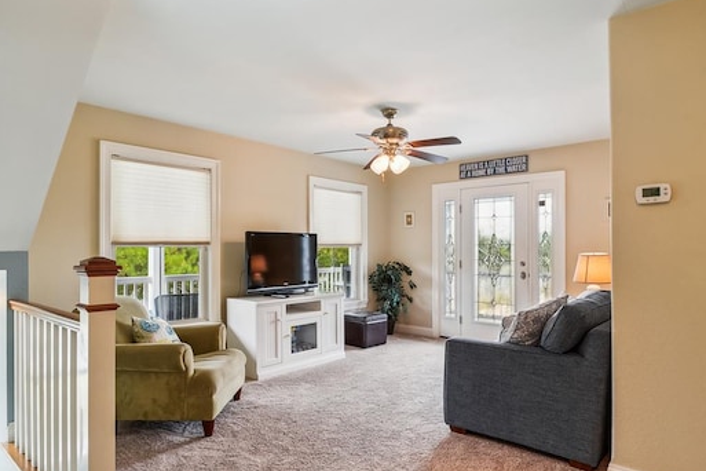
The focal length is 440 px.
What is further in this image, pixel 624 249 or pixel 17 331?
pixel 17 331

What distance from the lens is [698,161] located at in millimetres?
2069

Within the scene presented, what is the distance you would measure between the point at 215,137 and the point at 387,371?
118 inches

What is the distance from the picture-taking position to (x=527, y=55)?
2815 millimetres

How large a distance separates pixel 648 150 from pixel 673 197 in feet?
0.88

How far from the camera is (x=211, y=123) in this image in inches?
170

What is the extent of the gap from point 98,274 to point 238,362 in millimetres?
1814

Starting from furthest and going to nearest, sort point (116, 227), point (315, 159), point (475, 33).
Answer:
point (315, 159)
point (116, 227)
point (475, 33)

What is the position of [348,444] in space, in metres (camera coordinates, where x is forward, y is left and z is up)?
(2.83, 0.02, -1.36)

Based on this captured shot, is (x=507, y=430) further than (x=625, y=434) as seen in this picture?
Yes

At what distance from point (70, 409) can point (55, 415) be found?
1.12ft

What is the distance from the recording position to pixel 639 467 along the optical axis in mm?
2169

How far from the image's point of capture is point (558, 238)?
5096 mm

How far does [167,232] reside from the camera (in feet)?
13.8

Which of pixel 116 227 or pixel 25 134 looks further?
pixel 116 227

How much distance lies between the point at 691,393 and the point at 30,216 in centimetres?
401

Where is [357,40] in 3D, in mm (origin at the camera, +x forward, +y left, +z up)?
(2644, -28, 1146)

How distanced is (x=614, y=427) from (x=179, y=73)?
3464 mm

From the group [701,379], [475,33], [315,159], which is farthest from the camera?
[315,159]

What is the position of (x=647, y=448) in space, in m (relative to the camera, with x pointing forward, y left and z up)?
(2.16, -1.50, -1.08)

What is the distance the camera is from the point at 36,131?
8.41 ft

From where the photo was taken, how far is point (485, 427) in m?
2.82

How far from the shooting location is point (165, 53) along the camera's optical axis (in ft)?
9.26
